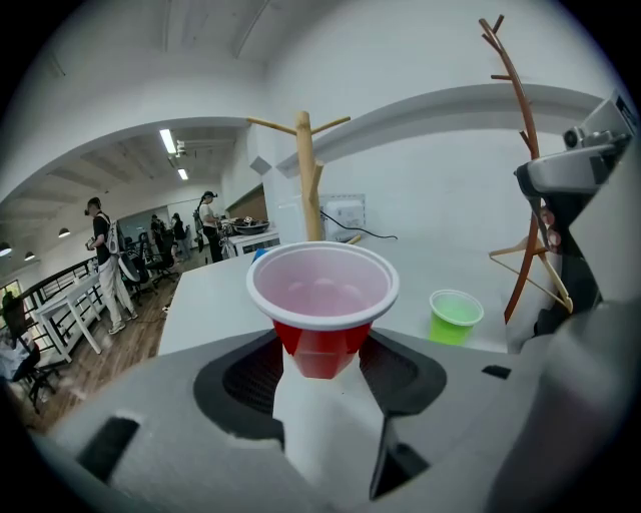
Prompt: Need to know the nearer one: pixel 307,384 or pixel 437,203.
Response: The nearer one is pixel 307,384.

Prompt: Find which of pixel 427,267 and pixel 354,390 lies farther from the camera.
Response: Pixel 427,267 lies farther out.

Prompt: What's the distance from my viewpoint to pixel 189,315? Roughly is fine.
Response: Roughly 30 centimetres from the viewpoint.

